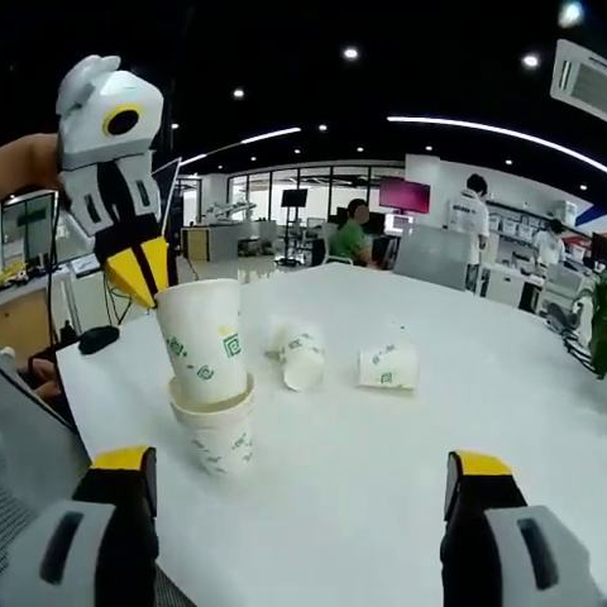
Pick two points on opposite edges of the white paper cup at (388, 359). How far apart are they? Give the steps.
Real size ≈ 5.9 cm
Edge pixels: (388, 344), (388, 387)
Apparent size = 387 − 344 = 43 px
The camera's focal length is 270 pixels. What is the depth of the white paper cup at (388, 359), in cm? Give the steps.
Depth = focal length × real size ÷ apparent size = 270 × 5.9 ÷ 43 = 37.0 cm
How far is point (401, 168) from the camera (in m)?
4.400
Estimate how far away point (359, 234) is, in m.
2.462
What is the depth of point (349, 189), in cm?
491.0
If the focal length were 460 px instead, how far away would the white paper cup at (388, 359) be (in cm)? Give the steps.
Depth = focal length × real size ÷ apparent size = 460 × 5.9 ÷ 43 = 63.1 cm
